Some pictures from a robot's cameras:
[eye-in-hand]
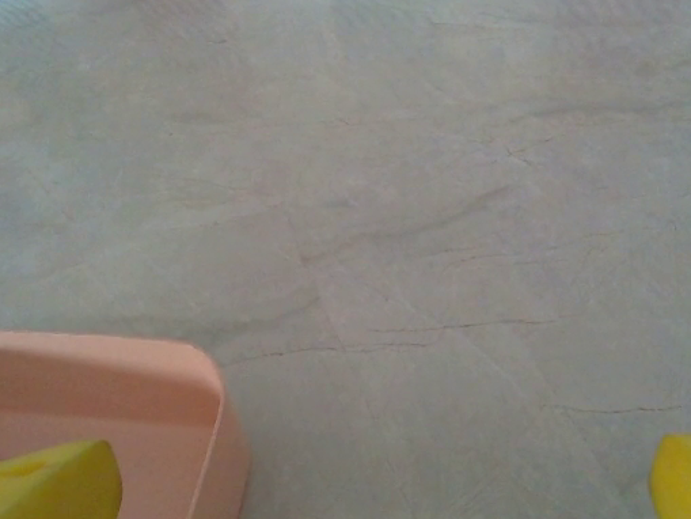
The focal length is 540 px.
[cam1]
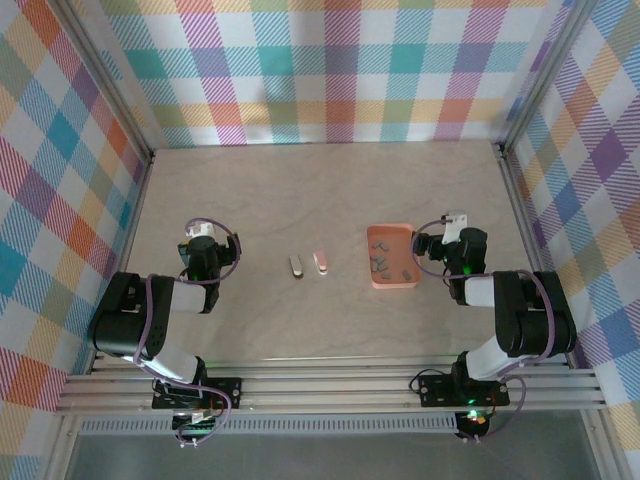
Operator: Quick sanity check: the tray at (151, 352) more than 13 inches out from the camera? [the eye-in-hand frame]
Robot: No.
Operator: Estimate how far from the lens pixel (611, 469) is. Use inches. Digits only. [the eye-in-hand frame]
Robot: 5.9
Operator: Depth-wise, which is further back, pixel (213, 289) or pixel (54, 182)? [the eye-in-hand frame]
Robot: pixel (54, 182)
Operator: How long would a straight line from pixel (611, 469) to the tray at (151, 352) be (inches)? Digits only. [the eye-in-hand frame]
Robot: 5.4
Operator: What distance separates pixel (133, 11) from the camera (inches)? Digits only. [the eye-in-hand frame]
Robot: 16.4
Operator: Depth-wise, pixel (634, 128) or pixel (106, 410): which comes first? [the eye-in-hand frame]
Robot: pixel (106, 410)
